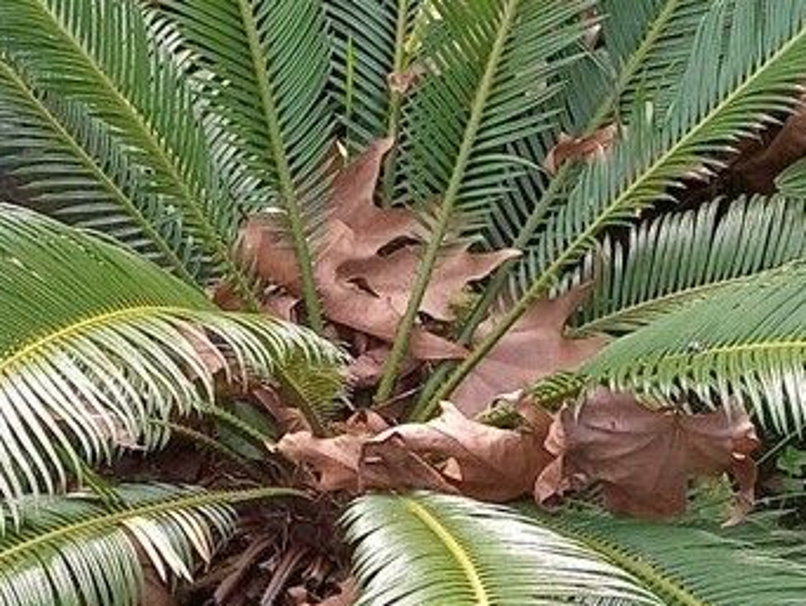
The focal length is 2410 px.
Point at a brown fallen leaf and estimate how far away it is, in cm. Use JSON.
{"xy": [427, 453], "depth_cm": 180.3}
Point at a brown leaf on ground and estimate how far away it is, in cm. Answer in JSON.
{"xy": [371, 262], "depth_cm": 208.1}
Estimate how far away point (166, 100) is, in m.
1.995
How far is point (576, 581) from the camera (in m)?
1.620
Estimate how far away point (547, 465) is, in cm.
181.1
